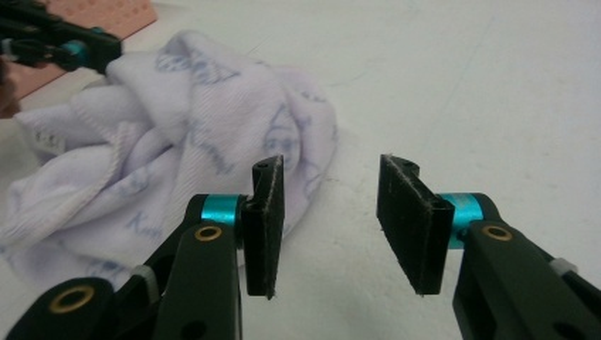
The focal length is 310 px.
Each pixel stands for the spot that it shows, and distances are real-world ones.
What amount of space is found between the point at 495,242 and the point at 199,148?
0.389ft

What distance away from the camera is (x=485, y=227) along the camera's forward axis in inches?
2.76

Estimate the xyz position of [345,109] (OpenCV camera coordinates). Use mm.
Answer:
(34, -45, 233)

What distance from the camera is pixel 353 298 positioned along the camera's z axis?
0.142m

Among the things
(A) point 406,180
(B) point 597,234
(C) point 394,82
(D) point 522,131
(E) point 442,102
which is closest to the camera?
(A) point 406,180

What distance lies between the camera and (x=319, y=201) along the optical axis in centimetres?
18.2

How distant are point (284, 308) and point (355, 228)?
0.054 m

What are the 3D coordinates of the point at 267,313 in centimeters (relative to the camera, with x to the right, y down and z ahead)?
(-1.6, 6.8, 14.5)

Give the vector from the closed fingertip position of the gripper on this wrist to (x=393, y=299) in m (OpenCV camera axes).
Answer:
(0.033, 0.052, 0.026)

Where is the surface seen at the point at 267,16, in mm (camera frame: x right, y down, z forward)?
(-41, -191, 381)

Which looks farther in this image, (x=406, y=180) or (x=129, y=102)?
(x=129, y=102)

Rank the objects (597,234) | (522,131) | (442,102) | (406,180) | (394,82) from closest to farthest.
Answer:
(406,180), (597,234), (522,131), (442,102), (394,82)

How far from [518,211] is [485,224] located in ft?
0.354

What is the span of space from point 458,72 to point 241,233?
9.12 inches

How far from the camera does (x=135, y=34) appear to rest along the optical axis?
16.85 inches

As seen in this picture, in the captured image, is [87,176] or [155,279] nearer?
[155,279]

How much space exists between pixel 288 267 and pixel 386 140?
10.4 centimetres

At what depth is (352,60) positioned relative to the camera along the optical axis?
277 mm

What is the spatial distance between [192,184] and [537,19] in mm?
317

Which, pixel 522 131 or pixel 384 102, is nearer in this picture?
pixel 522 131

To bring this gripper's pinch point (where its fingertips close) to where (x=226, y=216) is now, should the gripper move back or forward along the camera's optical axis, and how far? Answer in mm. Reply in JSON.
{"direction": "back", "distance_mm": 37}

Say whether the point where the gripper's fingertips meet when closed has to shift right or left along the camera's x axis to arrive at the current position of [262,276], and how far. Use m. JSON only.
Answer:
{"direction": "left", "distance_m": 0.018}

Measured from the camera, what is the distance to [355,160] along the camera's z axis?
19.8cm

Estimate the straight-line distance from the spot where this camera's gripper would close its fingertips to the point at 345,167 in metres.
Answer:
0.085

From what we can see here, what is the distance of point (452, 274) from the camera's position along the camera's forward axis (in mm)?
136

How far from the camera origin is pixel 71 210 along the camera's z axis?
0.476 feet

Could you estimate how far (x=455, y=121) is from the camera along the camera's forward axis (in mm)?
204
